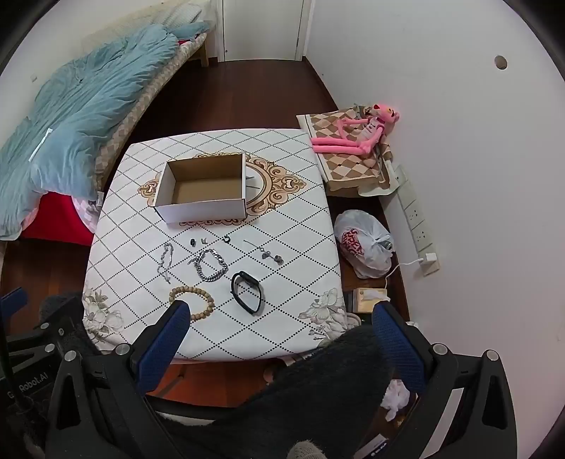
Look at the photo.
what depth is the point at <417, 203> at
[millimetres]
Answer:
687 mm.
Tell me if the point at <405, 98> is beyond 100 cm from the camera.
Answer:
No.
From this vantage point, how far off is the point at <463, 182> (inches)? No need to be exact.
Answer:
18 in.
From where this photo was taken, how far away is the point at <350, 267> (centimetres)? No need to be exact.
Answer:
88 cm.
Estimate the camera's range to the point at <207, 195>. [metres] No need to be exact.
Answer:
0.46 m.
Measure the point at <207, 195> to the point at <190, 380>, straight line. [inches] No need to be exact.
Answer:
27 in.
